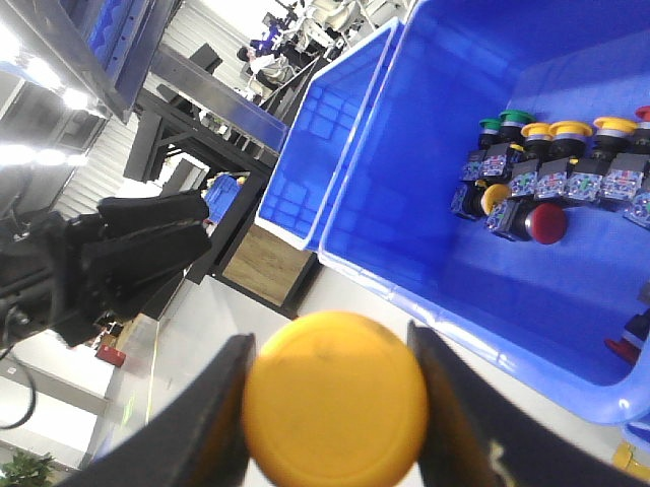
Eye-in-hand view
Looking at this photo, what's the depth of pixel (453, 214)? [millimetres]

612 mm

is the camera less than 300 mm away from pixel (606, 131)
Return a boolean.

false

How far does the camera sit from pixel (542, 20)? [millimetres]

510 mm

What's the depth of pixel (199, 392) in this frame? [millimetres]

87 mm

Distance of pixel (395, 159) from camera < 1100 mm? Return a boolean.

true

